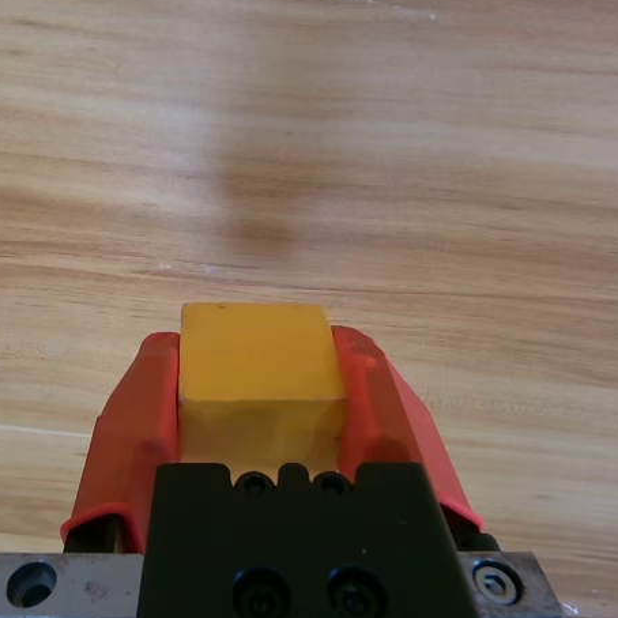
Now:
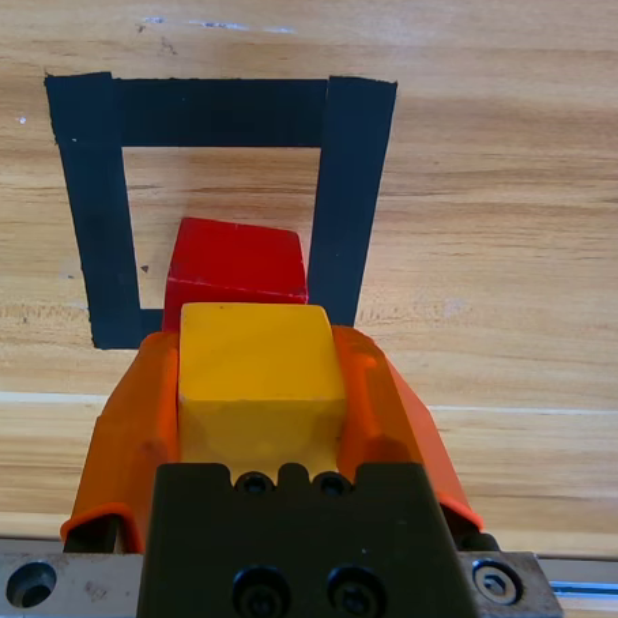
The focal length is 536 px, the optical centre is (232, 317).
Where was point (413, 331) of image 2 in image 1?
[27, 366]
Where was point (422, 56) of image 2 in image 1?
out of view
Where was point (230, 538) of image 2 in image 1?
on the gripper
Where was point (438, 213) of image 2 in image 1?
[9, 271]
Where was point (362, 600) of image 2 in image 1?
on the gripper
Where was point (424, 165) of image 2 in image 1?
out of view
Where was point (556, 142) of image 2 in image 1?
[76, 223]
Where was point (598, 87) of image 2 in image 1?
[89, 186]
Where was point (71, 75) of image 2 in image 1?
out of view
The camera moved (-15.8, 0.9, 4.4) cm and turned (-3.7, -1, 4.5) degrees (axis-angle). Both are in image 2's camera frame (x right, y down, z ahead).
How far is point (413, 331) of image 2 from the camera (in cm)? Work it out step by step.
In image 1: (27, 366)
Lens distortion: small
Without the rotation = (27, 366) rotated by (3.7, 1, -4.5) degrees = (42, 346)
Parallax in x = 42 − 413 = -371 px
Pixels from centre = 42 − 232 = -190 px
Depth = (focal length × move right − pixels from centre × move ahead) ÷ parallax = (536 × (-15.8) − (-190) × 4.4) ÷ (-371) = (-8468.8 − (-836)) ÷ (-371) = -7632.8 ÷ (-371) = 20.6 cm
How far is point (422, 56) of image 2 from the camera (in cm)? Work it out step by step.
In image 1: out of view, so can't triangulate
Depth ≈ 14.8 cm
